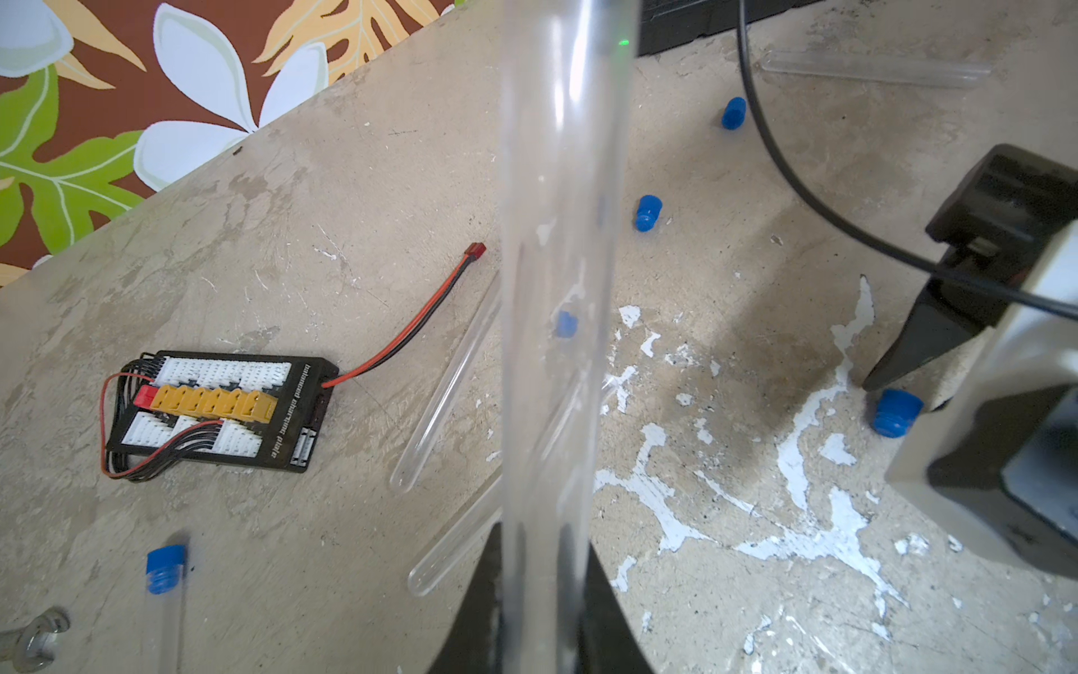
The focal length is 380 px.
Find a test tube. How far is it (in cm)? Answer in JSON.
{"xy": [855, 66], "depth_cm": 31.0}
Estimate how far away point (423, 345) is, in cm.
26.2
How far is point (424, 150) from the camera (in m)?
0.35
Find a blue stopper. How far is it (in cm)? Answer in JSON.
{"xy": [900, 405], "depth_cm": 19.1}
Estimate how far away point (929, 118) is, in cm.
27.8
